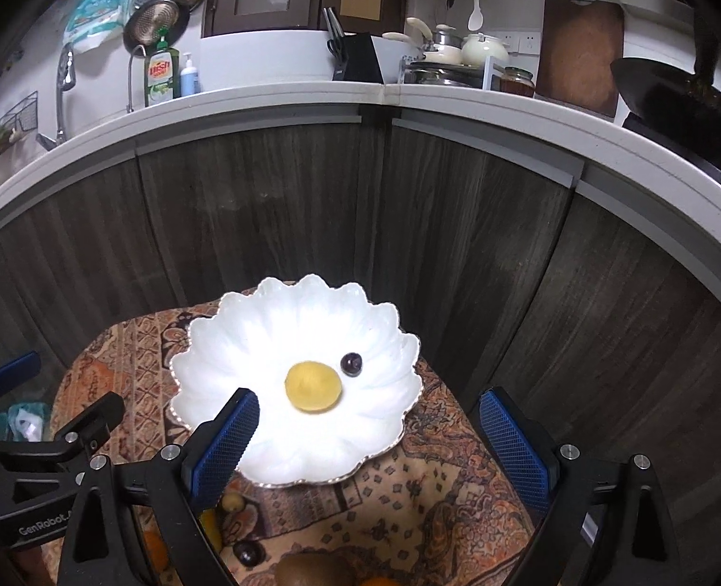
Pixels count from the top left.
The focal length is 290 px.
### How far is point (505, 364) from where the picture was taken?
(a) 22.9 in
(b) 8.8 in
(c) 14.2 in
(c)

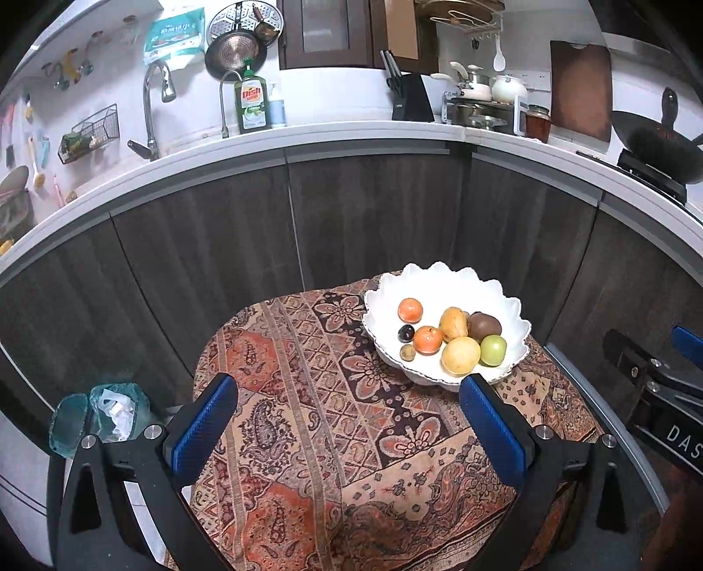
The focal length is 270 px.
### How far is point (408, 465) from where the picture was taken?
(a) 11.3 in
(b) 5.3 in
(a)

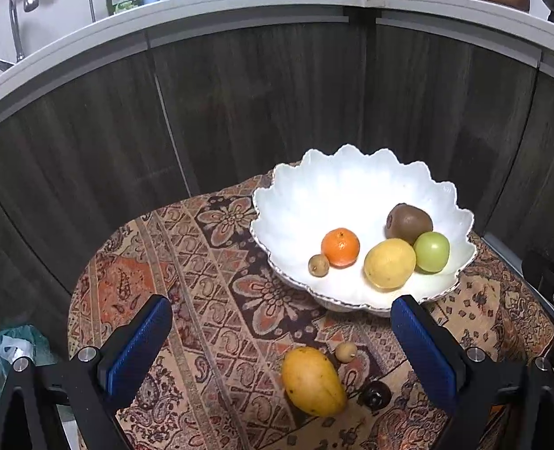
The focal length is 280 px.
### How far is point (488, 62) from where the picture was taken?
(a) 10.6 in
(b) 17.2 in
(a)

